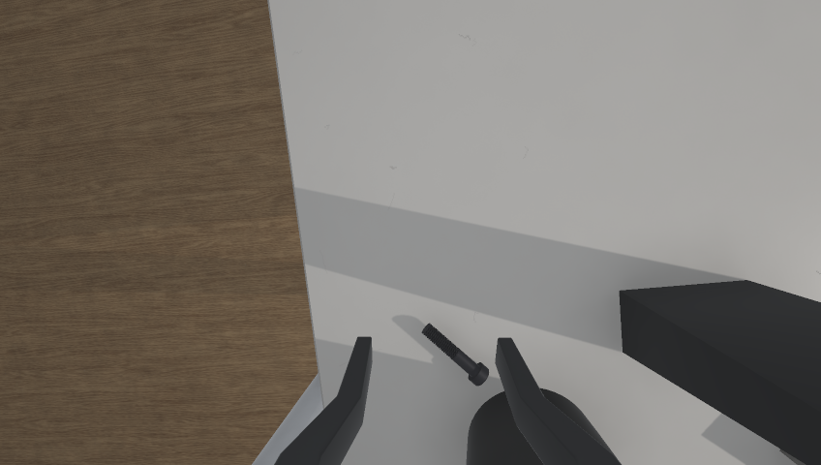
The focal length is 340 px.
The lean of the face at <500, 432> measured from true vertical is 4°.
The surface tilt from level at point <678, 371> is 90°.
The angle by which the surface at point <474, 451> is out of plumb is 5°.
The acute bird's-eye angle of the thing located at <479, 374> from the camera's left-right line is 41°.
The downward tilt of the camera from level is 80°.
